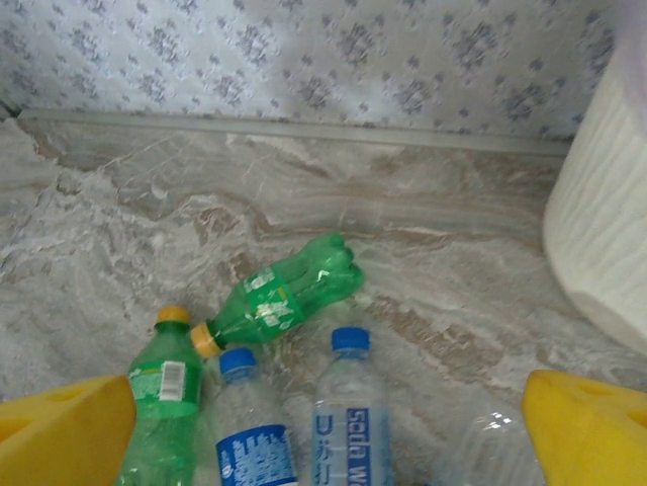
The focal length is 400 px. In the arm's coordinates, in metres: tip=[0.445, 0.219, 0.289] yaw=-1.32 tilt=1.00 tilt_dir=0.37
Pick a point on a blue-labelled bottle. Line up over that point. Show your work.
Blue-labelled bottle: at (351, 450)
Spot straight below the gripper: (383, 450)
Offset right in the image: about -0.022 m
Offset up in the image: about -0.001 m
Image right, in the arm's axes = (cos(yaw), sin(yaw)) = (cos(-1.32), sin(-1.32)) = (0.248, -0.969)
Image up, in the arm's axes = (-sin(yaw), cos(yaw)) = (0.969, 0.248)
Move = offset right * image right + offset up * image up = -0.022 * (0.248, -0.969) + (-0.001) * (0.969, 0.248) = (-0.006, 0.021) m
Target = tip + move = (0.445, 0.219) + (-0.006, 0.021) = (0.439, 0.240) m
Length of the move = sqrt((-0.006)^2 + 0.021^2) = 0.022 m
Lined up already (within 0.02 m)? 0.022 >= 0.02, so no
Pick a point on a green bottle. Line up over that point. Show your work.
Green bottle: at (270, 303)
Spot straight below the gripper: (383, 450)
Offset right in the image: about -0.083 m
Offset up in the image: about 0.110 m
Image right, in the arm's axes = (cos(yaw), sin(yaw)) = (cos(-1.32), sin(-1.32)) = (0.248, -0.969)
Image up, in the arm's axes = (-sin(yaw), cos(yaw)) = (0.969, 0.248)
Move = offset right * image right + offset up * image up = -0.083 * (0.248, -0.969) + 0.110 * (0.969, 0.248) = (0.086, 0.108) m
Target = tip + move = (0.445, 0.219) + (0.086, 0.108) = (0.531, 0.327) m
Length of the move = sqrt(0.086^2 + 0.108^2) = 0.138 m
Lined up already (within 0.02 m)? 0.138 >= 0.02, so no
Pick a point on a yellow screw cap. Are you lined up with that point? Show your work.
Yellow screw cap: at (178, 314)
Spot straight below the gripper: (383, 450)
Offset right in the image: about -0.183 m
Offset up in the image: about 0.118 m
Image right, in the arm's axes = (cos(yaw), sin(yaw)) = (cos(-1.32), sin(-1.32)) = (0.248, -0.969)
Image up, in the arm's axes = (-sin(yaw), cos(yaw)) = (0.969, 0.248)
Move = offset right * image right + offset up * image up = -0.183 * (0.248, -0.969) + 0.118 * (0.969, 0.248) = (0.069, 0.207) m
Target = tip + move = (0.445, 0.219) + (0.069, 0.207) = (0.514, 0.426) m
Length of the move = sqrt(0.069^2 + 0.207^2) = 0.218 m
Lined up (within 0.02 m)? 0.218 >= 0.02, so no
